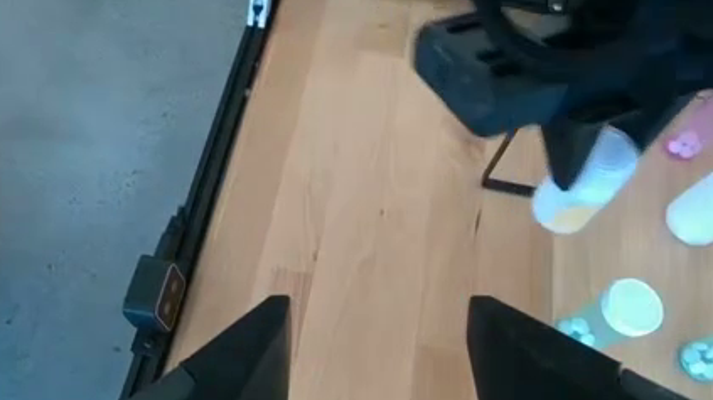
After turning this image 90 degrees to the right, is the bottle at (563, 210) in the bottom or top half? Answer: bottom
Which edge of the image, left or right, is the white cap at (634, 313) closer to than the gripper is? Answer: right
